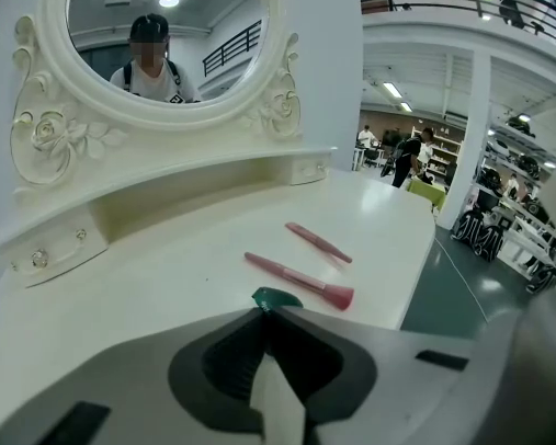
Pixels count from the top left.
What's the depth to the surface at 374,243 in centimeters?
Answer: 21.5 centimetres.
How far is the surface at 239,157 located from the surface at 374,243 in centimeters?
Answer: Somewhere around 24.9 centimetres.
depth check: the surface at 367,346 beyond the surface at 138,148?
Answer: no
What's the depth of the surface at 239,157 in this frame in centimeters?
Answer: Approximately 26.5 centimetres.
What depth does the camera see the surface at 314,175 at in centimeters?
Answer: Estimated at 42.6 centimetres.
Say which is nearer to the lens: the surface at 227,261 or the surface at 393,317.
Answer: Looks like the surface at 393,317.
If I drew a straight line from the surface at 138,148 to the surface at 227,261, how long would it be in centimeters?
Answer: I'd say 26.5 centimetres.
